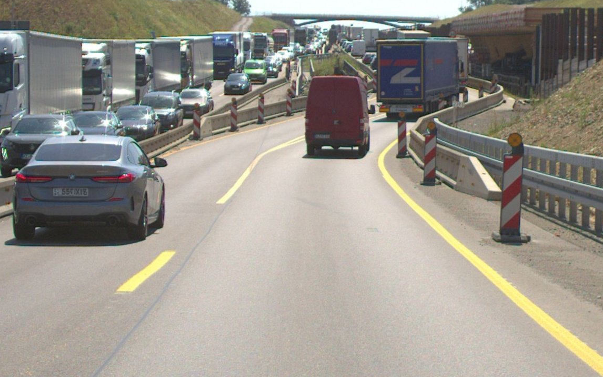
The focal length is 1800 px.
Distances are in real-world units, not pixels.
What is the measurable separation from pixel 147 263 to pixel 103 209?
236 centimetres

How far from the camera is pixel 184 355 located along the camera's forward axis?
12732mm

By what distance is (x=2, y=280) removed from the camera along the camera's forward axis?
1848 cm

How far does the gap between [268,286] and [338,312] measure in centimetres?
246

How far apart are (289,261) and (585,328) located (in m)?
6.80

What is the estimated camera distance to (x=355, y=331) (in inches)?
565

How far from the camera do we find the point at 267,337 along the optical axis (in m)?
13.9

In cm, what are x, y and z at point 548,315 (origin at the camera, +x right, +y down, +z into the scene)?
(217, 110, 1577)

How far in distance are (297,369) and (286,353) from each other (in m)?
0.51

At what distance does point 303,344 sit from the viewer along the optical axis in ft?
44.3

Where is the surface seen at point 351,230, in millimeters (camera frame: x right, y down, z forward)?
(754, 634, 27188)

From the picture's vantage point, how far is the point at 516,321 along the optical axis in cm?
1517

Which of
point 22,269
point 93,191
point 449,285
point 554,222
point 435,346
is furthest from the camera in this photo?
point 554,222

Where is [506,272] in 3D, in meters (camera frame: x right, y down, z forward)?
(2.26, 0.92, 19.91)

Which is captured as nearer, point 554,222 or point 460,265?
point 460,265

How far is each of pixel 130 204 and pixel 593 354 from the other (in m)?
10.8

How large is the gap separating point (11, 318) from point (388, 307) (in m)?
3.45

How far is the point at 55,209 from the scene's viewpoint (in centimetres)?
2301

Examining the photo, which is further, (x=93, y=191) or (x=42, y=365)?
(x=93, y=191)

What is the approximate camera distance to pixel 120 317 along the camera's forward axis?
15.1 meters

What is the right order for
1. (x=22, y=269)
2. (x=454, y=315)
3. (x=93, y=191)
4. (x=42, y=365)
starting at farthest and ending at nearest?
(x=93, y=191) → (x=22, y=269) → (x=454, y=315) → (x=42, y=365)

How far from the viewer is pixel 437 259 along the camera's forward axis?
2185 centimetres

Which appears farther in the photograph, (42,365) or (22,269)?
(22,269)
